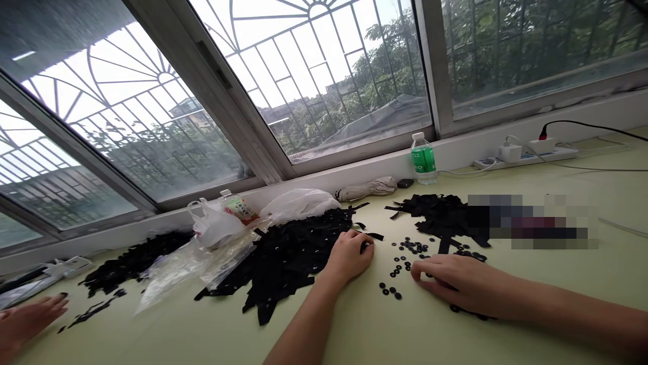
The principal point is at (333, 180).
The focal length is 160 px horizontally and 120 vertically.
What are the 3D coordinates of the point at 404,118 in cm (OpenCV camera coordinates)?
(37.1, -43.1, 84.5)

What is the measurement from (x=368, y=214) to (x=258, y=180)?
58.2 cm

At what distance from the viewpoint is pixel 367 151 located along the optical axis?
70.9 centimetres

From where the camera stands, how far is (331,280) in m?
0.261

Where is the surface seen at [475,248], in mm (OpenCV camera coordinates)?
(256, 161, 291)

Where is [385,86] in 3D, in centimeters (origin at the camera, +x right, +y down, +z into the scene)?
(53.0, -125.3, 162.7)

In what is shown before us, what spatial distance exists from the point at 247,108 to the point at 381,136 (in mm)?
593

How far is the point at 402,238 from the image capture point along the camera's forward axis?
1.182 feet

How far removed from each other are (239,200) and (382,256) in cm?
54.7

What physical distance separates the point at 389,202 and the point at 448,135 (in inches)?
17.20

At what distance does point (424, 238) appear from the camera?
0.343m

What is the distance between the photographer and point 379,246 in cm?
35.9

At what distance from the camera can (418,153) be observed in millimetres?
513

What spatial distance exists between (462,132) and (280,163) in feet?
2.485

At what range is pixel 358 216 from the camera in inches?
19.70

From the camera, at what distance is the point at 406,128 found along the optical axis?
0.773m

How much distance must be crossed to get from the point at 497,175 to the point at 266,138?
33.00 inches

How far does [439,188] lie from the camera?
51.1 centimetres
